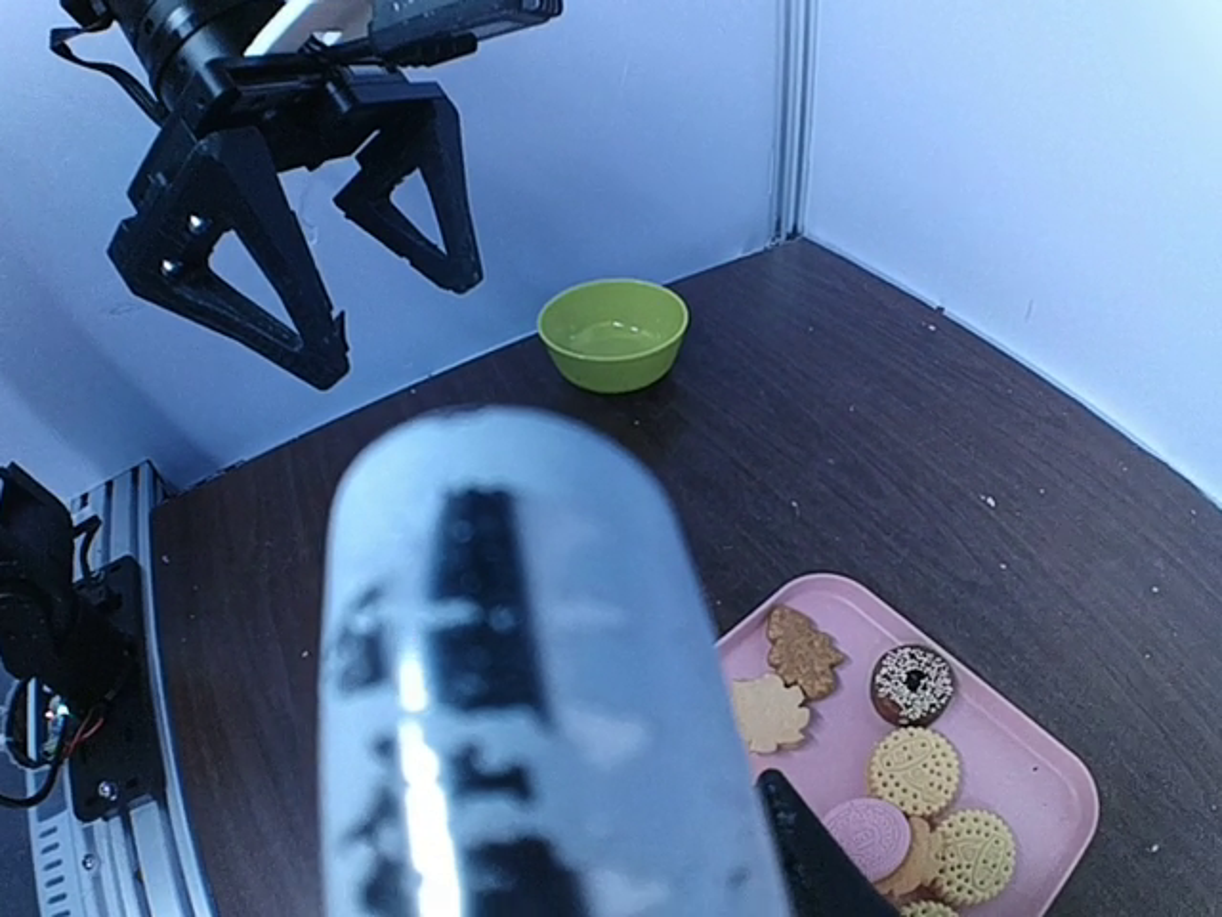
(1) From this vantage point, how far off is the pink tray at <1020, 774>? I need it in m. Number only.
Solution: 0.259
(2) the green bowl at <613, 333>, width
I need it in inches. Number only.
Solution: 4.3
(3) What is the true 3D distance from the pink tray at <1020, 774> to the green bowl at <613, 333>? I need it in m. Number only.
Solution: 0.428
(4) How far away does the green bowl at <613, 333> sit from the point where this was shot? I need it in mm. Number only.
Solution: 525
